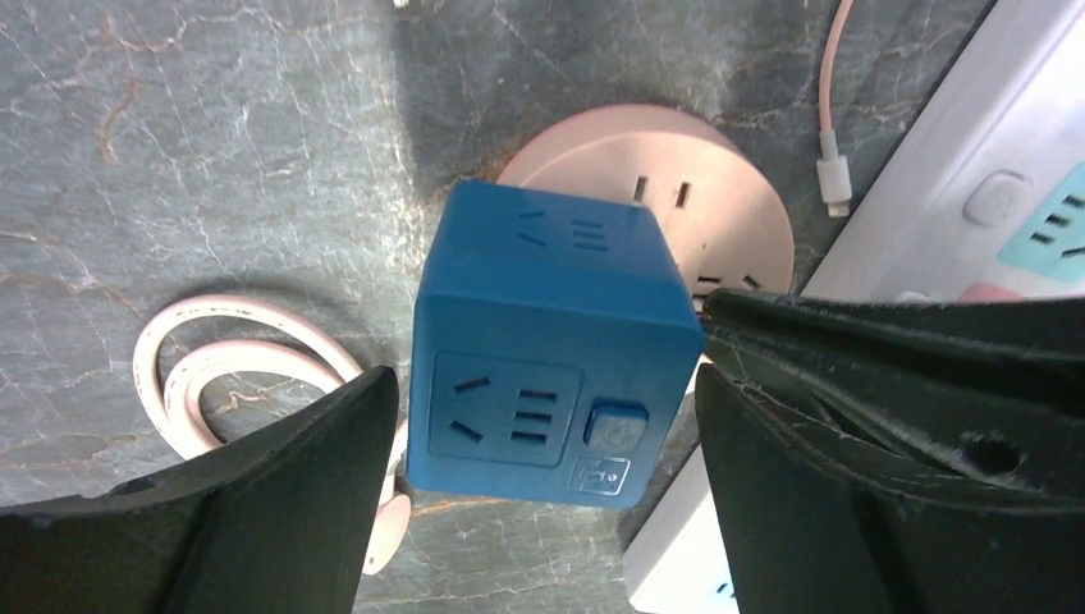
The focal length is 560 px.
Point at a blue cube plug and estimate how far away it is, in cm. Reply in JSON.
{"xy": [559, 335], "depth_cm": 10.6}
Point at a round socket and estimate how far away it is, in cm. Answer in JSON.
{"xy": [639, 154], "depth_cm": 15.0}
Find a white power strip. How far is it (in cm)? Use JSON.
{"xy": [992, 147], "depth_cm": 15.3}
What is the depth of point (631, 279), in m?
0.116
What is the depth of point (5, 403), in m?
0.225
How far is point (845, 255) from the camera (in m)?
0.191
